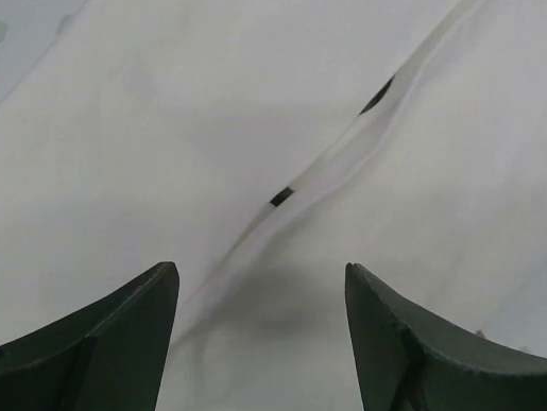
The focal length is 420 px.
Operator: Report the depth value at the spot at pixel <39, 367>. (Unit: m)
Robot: approx. 0.065 meters
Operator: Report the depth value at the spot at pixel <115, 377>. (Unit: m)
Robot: approx. 0.093 meters
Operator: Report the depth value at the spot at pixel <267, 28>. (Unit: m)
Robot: approx. 0.187 meters
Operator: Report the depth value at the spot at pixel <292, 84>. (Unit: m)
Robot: approx. 0.188 meters
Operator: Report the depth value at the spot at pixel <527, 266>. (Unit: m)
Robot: approx. 0.193 meters
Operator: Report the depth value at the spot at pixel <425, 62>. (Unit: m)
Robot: approx. 0.187 meters
